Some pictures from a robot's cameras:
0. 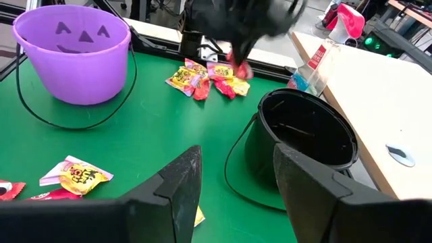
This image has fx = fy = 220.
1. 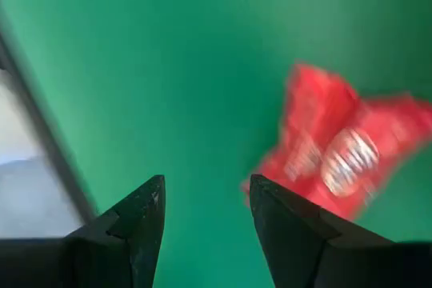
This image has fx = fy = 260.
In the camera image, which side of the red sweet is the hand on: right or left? left
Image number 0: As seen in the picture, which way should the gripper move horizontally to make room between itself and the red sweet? right
